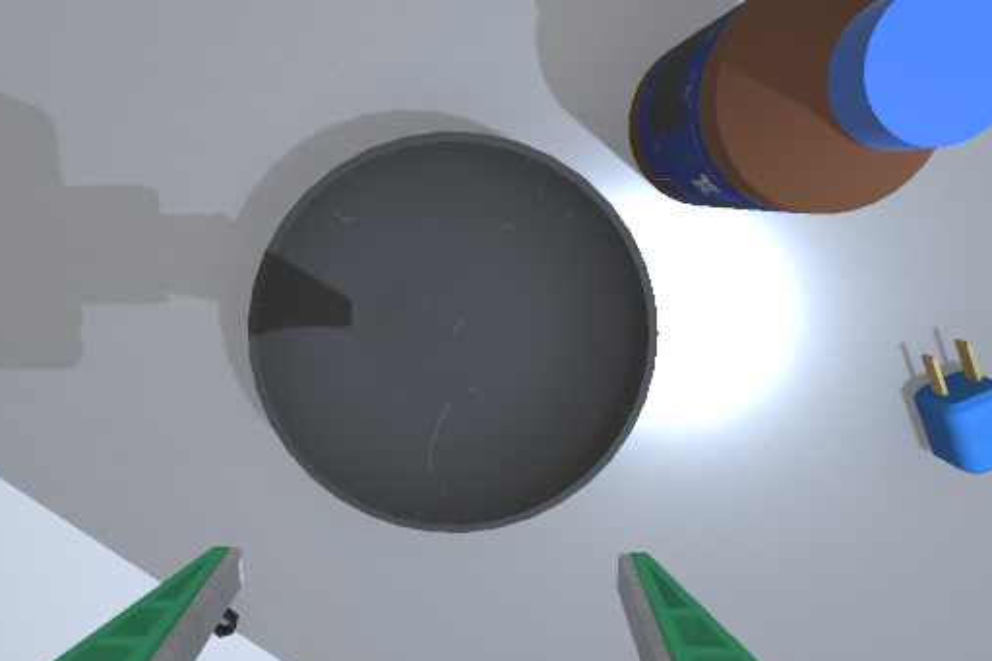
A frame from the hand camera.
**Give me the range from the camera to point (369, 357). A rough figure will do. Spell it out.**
Twenty-six centimetres.

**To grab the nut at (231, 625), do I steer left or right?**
Left.

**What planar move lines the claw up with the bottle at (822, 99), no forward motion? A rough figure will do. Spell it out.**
Eight centimetres to the right; eight centimetres up.

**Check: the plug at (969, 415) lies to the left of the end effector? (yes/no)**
No.

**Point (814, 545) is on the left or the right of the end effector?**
Right.

